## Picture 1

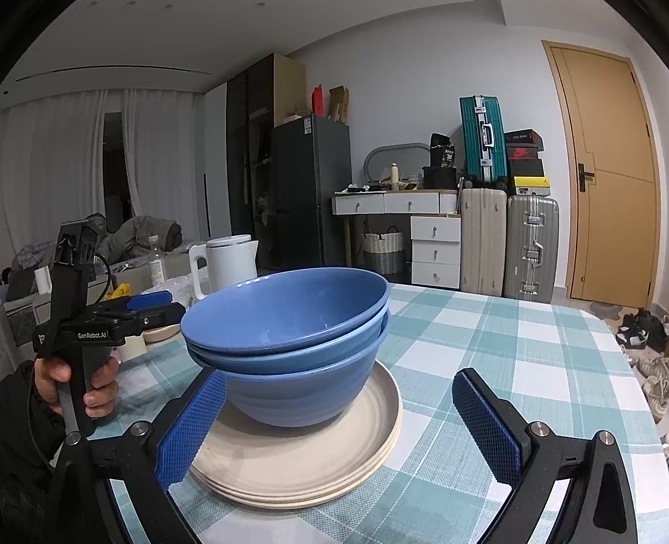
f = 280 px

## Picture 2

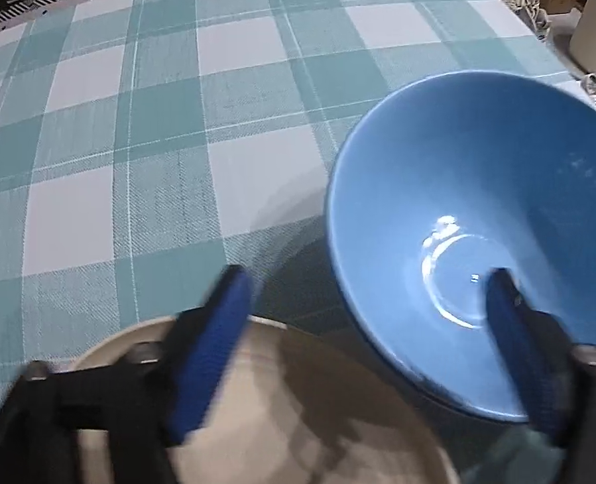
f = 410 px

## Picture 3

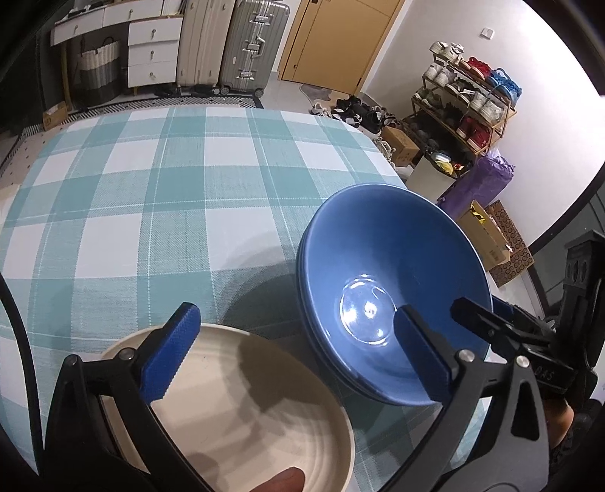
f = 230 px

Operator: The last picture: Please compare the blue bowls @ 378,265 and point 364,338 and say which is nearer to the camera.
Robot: That would be point 364,338.
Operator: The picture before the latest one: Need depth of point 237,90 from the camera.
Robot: Somewhere near 0.354 metres.
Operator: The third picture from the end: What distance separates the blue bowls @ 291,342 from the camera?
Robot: The depth is 0.156 metres.
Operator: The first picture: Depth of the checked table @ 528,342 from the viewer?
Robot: Somewhere near 0.360 metres.
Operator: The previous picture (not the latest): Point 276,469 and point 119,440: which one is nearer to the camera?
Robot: Pretty sure it's point 119,440.
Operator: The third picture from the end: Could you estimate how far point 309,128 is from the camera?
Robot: I'd estimate 2.253 metres.
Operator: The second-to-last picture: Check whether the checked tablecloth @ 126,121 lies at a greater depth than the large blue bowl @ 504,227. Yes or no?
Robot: Yes
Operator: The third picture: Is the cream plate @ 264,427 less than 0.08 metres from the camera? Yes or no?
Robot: No
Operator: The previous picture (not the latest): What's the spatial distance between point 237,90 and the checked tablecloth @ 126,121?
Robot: I'd say 0.109 metres.
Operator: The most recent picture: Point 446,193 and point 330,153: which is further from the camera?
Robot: The more distant is point 446,193.
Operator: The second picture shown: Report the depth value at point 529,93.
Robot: The depth is 0.208 metres.
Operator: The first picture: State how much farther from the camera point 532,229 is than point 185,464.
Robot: I'd say 1.401 metres.
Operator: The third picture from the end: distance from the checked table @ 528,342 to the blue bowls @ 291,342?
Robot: About 0.407 metres apart.
